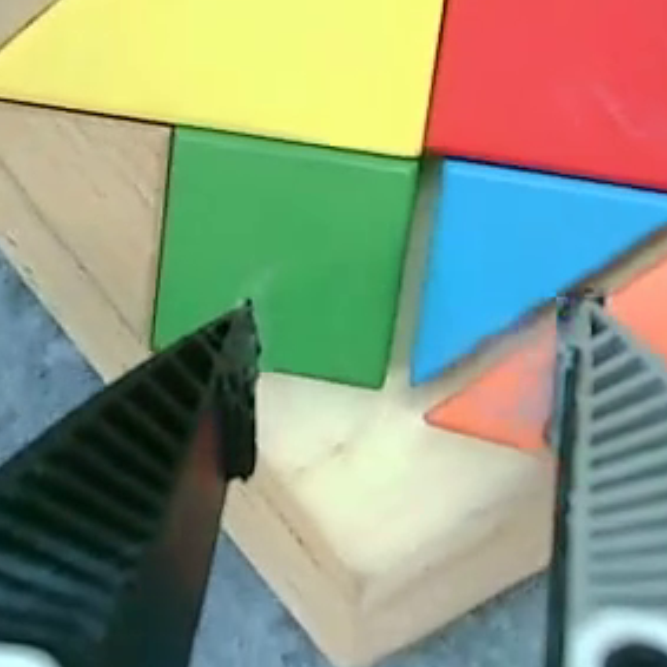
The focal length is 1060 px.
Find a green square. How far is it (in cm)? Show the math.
Position in the image: (281, 258)
Endpoints: (160, 241), (398, 274)
Apparent span = sqrt((398 - 160)^2 + (274 - 241)^2) = 240 px
Physical span: about 3.5 cm
Distance = focal length * physical span / apparent span = 1060 * 3.5 / 240 = 15.5 cm
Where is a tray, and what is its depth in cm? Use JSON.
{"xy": [60, 180], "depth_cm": 15.7}
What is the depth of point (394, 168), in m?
0.148
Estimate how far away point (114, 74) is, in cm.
15.2
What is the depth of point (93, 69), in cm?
15.2
